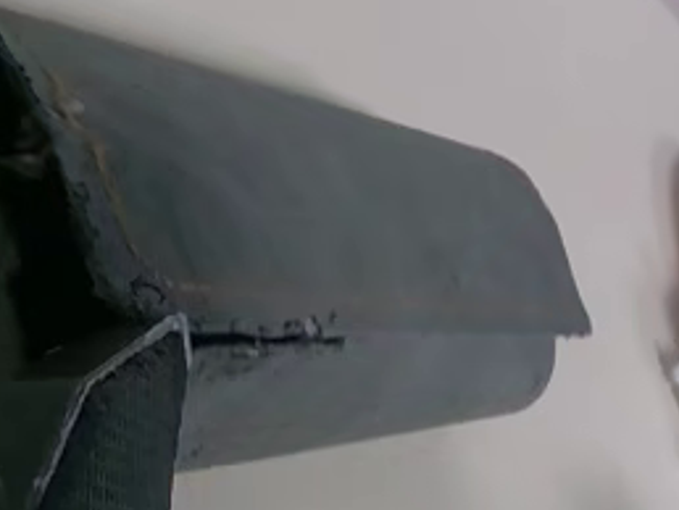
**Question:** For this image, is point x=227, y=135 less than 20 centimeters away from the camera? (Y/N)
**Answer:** Y

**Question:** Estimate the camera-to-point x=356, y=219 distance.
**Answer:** 16.9 centimeters

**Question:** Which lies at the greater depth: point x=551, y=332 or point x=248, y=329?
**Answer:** point x=551, y=332

